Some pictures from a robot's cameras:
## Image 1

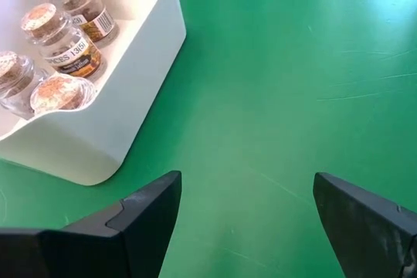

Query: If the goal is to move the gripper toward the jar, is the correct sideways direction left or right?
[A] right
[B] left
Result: B
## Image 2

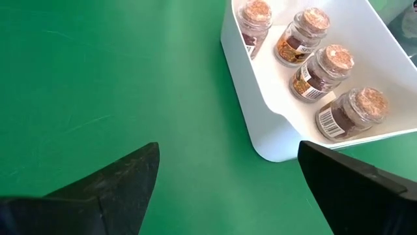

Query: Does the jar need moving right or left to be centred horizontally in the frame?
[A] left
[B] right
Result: A
